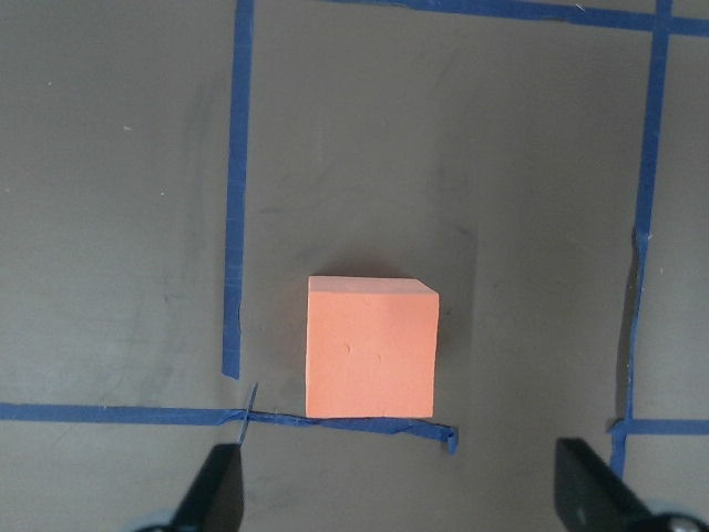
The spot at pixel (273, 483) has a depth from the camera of 12.0 inches.
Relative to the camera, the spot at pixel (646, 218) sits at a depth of 12.0 inches.
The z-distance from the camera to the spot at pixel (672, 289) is 12.2 inches.
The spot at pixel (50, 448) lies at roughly 11.5 inches from the camera.
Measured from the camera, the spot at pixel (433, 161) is 11.5 inches away.
